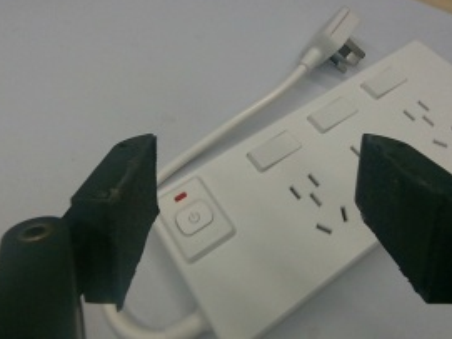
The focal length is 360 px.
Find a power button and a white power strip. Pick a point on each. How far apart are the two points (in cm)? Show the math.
Power button: pixel (194, 217), depth ≈ 18.4 cm
White power strip: pixel (262, 231), depth ≈ 17.9 cm
Difference in the image plane ≈ 3.5 cm
Depth difference = 18.4 − 17.9 = 0.5 cm
Straight-line distance = √(difference in the image plane² + depth difference²) = √(3.5² + 0.5²) = 3.5 cm
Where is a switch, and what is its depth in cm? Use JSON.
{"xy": [339, 109], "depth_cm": 21.8}
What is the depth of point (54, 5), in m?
0.315
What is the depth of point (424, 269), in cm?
7.3
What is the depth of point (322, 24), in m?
0.295
